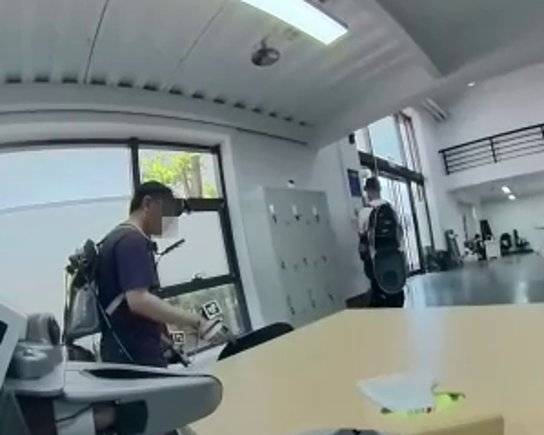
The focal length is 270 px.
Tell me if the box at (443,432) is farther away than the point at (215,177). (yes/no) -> no
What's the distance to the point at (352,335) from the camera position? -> 0.87 m
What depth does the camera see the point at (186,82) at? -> 2.49 m
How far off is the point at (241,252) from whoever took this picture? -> 2.91 m
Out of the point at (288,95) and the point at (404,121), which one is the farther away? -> the point at (404,121)
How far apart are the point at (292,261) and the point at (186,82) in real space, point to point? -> 1.83 m
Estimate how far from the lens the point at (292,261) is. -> 2.56 m
